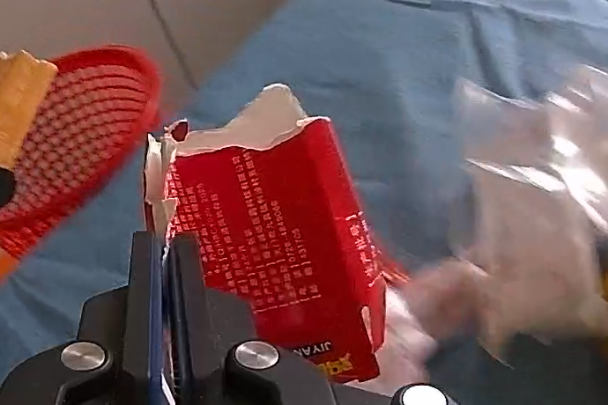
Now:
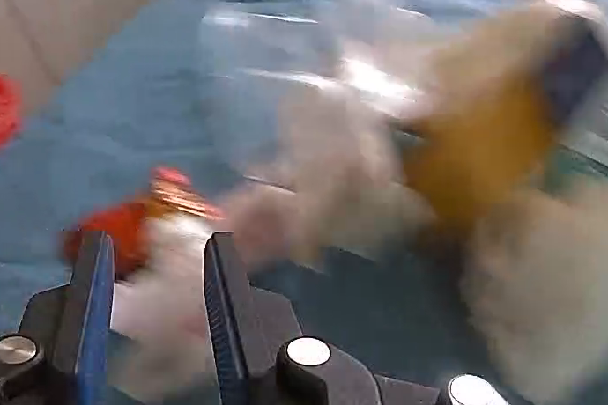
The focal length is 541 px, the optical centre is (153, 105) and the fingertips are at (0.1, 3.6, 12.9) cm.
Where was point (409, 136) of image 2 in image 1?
out of view
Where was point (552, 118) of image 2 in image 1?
out of view
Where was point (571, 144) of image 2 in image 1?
out of view
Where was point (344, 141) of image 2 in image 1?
[558, 243]
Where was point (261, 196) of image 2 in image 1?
[460, 275]
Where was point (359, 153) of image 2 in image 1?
[573, 260]
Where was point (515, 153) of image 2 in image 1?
out of view
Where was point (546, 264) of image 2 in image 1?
out of view
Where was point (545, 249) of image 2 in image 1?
out of view
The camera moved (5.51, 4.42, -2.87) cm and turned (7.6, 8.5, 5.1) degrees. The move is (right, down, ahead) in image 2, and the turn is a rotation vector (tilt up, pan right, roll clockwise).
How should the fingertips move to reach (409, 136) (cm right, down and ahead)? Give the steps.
Same point in image 1: out of view, so can't triangulate
Estimated depth ~ 17.1 cm
Right of the camera ~ 8.8 cm
Down from the camera ~ 1.1 cm
Offset = (right, down, depth) - fingertips = (8.8, 1.1, 17.1) - (0.1, 3.6, 12.9) = (8.7, -2.5, 4.2) cm
Would closing now pinch that exact spot? no
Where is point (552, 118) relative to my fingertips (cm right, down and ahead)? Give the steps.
Same point in image 1: out of view, so can't triangulate
Estimated depth ~ 14.3 cm
Right of the camera ~ 13.2 cm
Down from the camera ~ 0.4 cm
Offset = (right, down, depth) - fingertips = (13.2, 0.4, 14.3) - (0.1, 3.6, 12.9) = (13.1, -3.2, 1.4) cm
Would closing now pinch that exact spot? no
